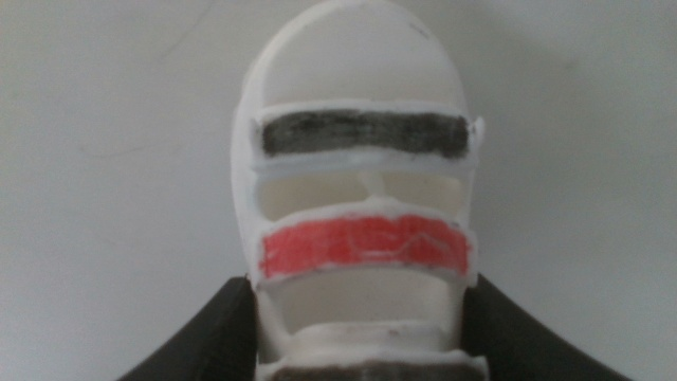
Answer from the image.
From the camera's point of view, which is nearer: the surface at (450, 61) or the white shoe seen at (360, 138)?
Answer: The white shoe seen at (360, 138)
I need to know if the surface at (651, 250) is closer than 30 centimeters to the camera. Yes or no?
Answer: Yes
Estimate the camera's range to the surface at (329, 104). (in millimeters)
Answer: 90 millimeters
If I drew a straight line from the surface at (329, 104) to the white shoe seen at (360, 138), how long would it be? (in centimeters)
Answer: 0.9 centimeters
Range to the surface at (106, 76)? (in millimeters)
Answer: 130 millimeters
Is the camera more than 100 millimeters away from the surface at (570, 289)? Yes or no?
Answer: Yes
